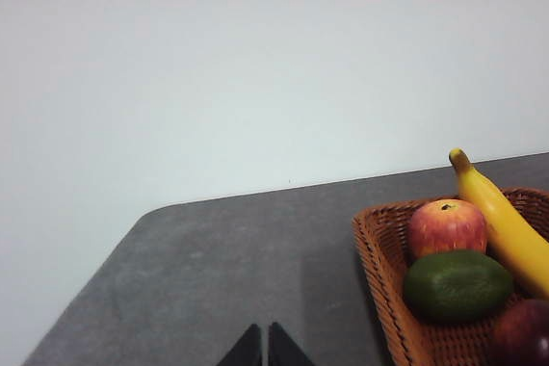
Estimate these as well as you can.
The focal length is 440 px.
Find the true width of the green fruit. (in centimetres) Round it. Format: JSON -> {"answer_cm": 6}
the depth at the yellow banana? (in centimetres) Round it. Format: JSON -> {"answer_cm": 35}
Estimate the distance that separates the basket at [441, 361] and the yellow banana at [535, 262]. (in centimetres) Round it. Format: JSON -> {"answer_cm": 12}
